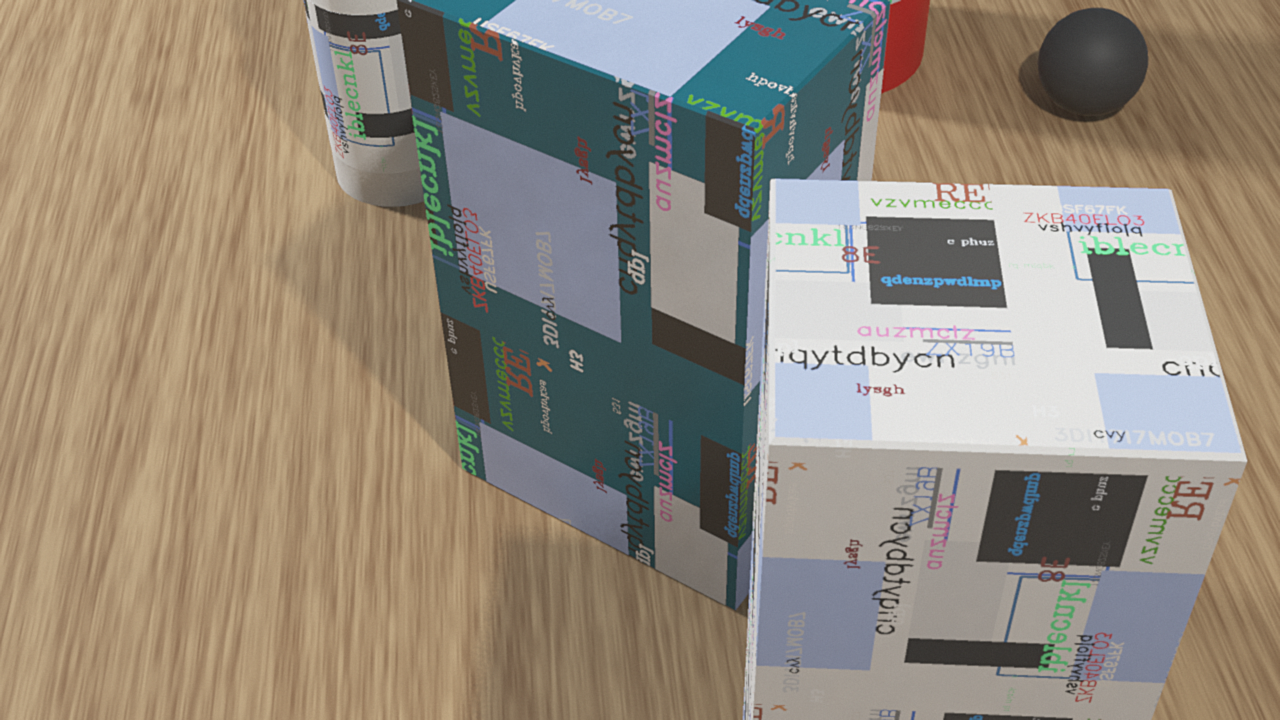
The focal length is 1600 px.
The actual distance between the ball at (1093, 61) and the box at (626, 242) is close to 0.275 meters.
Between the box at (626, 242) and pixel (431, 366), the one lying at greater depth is pixel (431, 366).
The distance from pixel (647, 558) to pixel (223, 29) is 0.331 meters.
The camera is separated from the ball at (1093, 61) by 0.577 meters.
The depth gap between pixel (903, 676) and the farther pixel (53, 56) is 0.381 meters.
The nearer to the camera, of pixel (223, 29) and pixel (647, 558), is pixel (647, 558).
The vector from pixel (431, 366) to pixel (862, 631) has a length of 0.280 meters.
